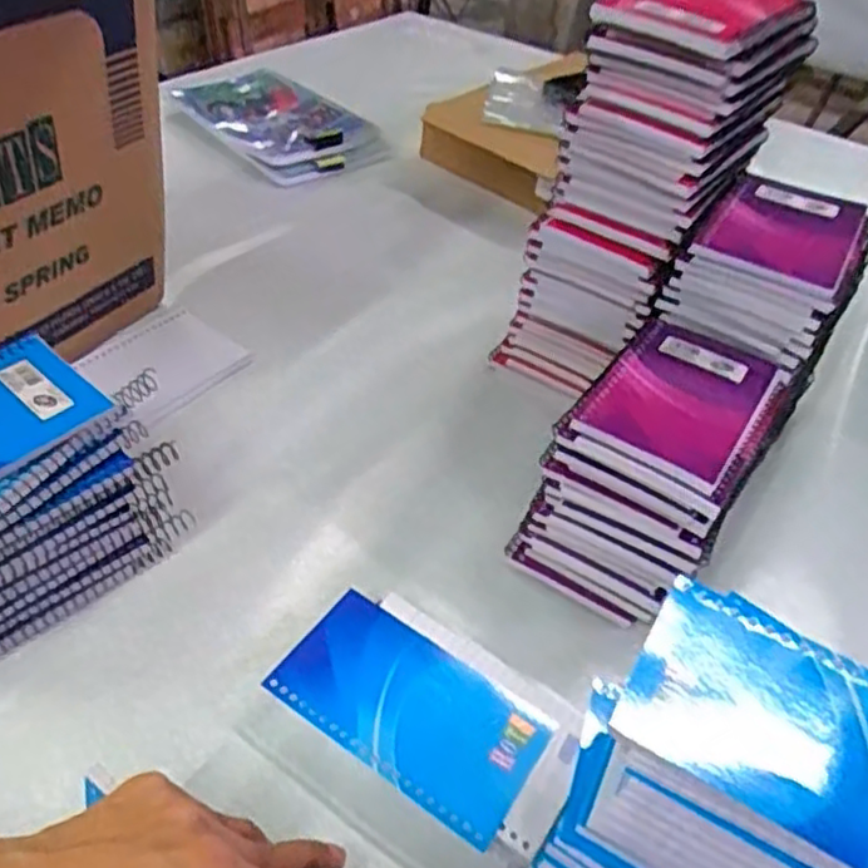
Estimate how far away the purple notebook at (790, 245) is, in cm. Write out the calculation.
Endpoints: (716, 207), (856, 258)
True size ≈ 9.3 cm
Size in the image = √((856 - 716)² + (258 - 207)²) = 149 px
Focal length ≈ 810 px
Distance = focal length · true size / size in the image = 810 · 9.3 / 149 = 50.6 cm
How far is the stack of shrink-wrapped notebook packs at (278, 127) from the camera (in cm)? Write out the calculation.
Endpoints: (169, 92), (387, 150)
True size ≈ 26.9 cm
Size in the image = √((387 - 169)² + (150 - 92)²) = 226 px
Distance = focal length · true size / size in the image = 810 · 26.9 / 226 = 96.4 cm
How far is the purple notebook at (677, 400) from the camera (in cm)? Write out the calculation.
Endpoints: (611, 365), (749, 437)
True size ≈ 9.1 cm
Size in the image = √((749 - 611)² + (437 - 365)²) = 156 px
Distance = focal length · true size / size in the image = 810 · 9.1 / 156 = 47.2 cm
